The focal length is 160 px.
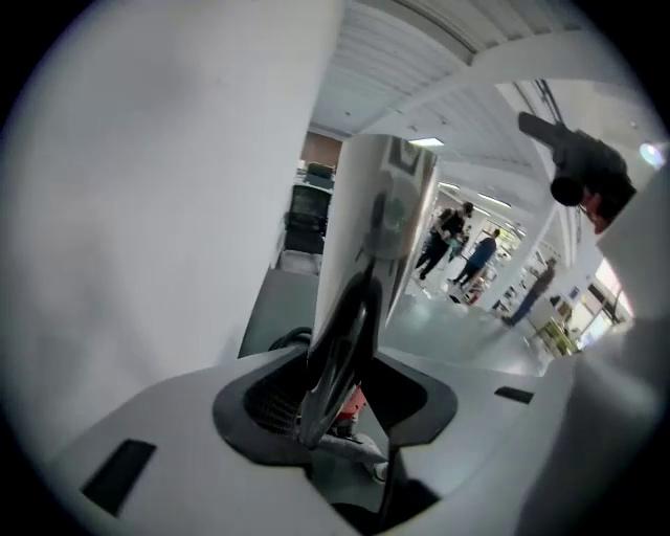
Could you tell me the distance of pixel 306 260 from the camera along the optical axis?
87.32 inches

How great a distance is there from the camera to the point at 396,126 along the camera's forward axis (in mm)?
2697

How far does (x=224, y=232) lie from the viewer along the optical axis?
38.6cm

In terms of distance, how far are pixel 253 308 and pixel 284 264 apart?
99.2 cm

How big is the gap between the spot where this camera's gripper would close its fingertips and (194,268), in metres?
0.347

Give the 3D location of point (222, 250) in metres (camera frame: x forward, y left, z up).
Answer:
(0.396, 0.322, 0.053)

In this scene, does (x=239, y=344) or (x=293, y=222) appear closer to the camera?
(x=239, y=344)

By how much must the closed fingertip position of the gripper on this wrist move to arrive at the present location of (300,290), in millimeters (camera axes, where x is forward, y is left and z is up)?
(1248, 306, -133)

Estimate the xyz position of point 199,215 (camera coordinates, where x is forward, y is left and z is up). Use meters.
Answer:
(0.252, 0.272, 0.109)

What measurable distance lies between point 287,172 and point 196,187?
3.775 feet

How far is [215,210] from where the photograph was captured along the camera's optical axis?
12.18 inches

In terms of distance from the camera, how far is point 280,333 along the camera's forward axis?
965 millimetres

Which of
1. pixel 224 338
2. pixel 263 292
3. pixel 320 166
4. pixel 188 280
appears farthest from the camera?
pixel 320 166

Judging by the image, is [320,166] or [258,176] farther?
[320,166]

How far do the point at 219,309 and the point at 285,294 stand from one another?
0.832m

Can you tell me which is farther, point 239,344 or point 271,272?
point 271,272

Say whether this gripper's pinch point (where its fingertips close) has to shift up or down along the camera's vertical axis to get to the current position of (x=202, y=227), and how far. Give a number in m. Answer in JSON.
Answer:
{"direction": "up", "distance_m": 0.142}

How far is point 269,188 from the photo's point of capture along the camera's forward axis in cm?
76.1

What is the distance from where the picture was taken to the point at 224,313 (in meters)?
0.470

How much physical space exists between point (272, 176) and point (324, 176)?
332.1 centimetres

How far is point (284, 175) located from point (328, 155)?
480.7cm

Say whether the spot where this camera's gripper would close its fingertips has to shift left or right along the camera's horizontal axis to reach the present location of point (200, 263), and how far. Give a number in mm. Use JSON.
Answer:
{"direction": "left", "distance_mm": 307}

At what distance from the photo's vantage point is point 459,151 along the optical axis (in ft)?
7.568

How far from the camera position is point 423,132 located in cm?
242.2

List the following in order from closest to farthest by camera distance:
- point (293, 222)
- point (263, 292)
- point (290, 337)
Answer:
point (290, 337)
point (263, 292)
point (293, 222)

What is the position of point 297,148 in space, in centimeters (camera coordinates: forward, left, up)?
(129.9, 36.2, 118.0)

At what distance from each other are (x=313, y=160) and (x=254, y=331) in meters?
5.551
